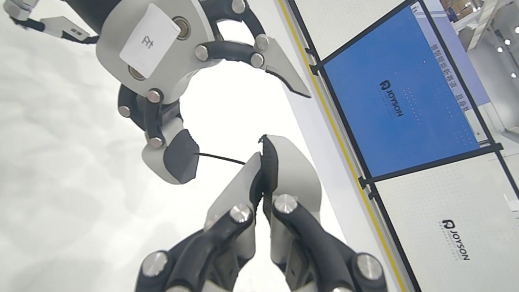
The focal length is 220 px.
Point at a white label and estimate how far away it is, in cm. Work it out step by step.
Position in the image: (156, 32)
Edges: (131, 66), (167, 15)
Size in the image = sqrt((167 - 131)^2 + (66 - 15)^2) = 62 px
Actual size ≈ 3.7 cm
Distance from the camera = focal length * actual size / size in the image = 220 * 3.7 / 62 = 13.1 cm
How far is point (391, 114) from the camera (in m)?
2.02
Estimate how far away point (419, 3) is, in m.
1.81
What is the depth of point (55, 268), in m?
0.20
